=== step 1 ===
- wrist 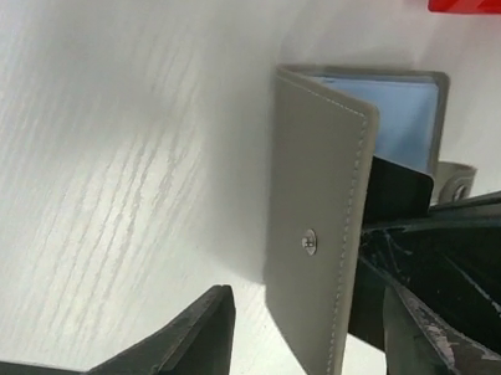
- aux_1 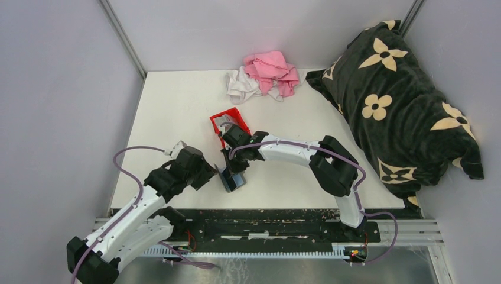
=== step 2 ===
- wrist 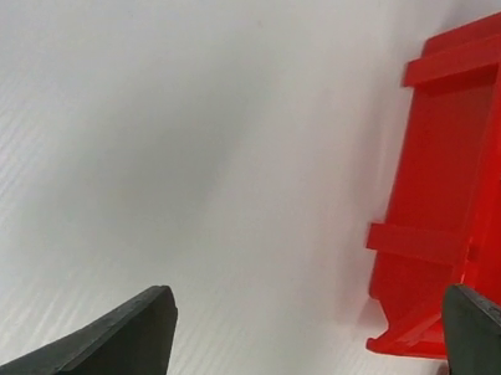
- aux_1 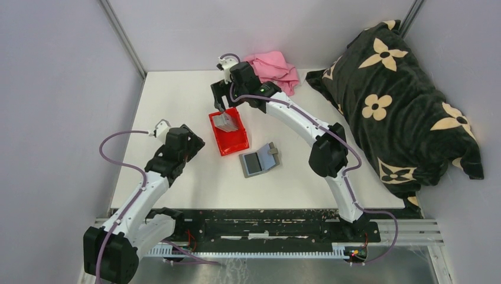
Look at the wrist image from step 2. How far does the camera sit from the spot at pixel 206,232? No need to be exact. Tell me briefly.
10 inches from the camera.

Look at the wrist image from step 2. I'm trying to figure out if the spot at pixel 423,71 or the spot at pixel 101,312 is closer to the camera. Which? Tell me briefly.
The spot at pixel 101,312, I think.

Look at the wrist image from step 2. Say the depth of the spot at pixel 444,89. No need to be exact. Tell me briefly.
About 10 inches from the camera.

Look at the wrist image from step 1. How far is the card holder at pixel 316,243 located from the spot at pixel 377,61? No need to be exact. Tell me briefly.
Close to 4 inches.

